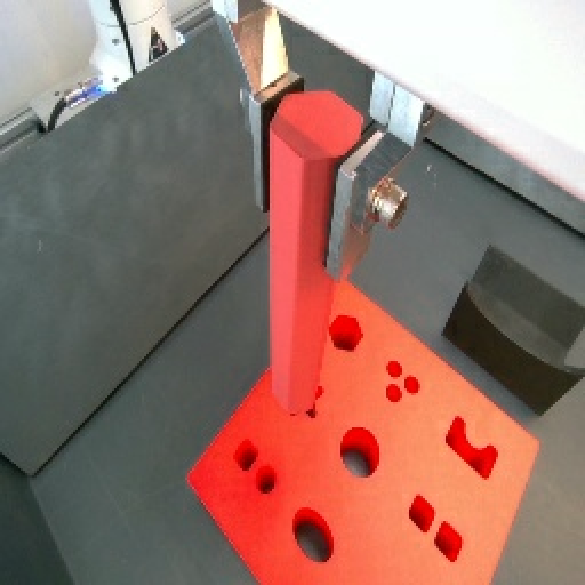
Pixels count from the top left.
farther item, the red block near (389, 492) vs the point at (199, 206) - the point at (199, 206)
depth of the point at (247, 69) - 0.124 m
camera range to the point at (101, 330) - 0.398 m
